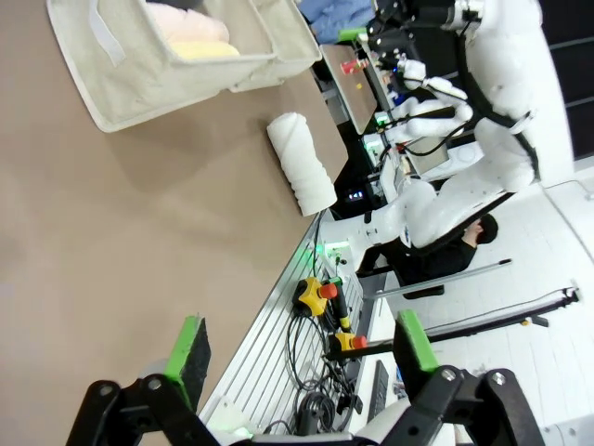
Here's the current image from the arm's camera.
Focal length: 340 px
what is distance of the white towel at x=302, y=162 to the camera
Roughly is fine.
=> Maybe 66 centimetres.
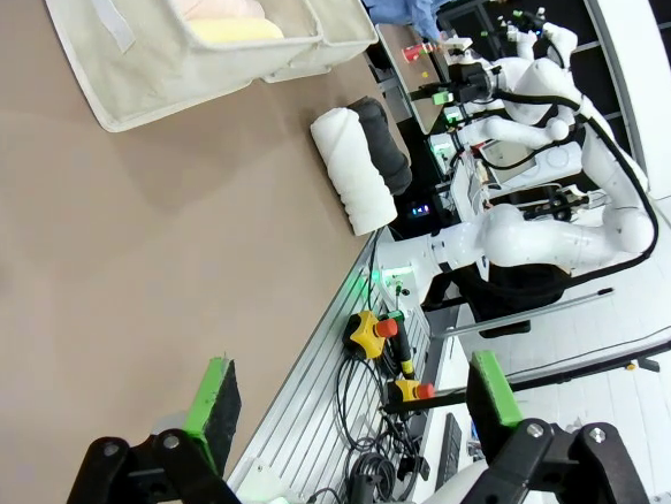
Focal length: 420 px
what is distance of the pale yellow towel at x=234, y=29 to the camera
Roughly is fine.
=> Maybe 43 centimetres.
